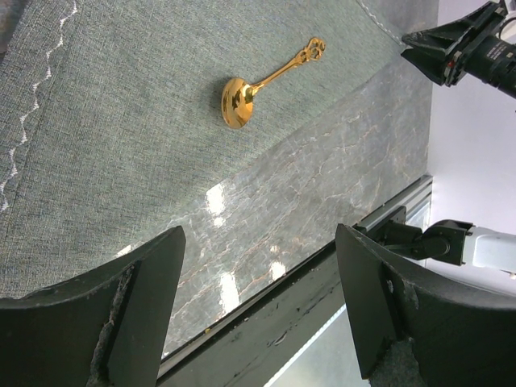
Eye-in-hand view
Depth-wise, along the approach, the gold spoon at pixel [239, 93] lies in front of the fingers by 6.7 inches.
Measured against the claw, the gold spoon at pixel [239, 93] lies left.
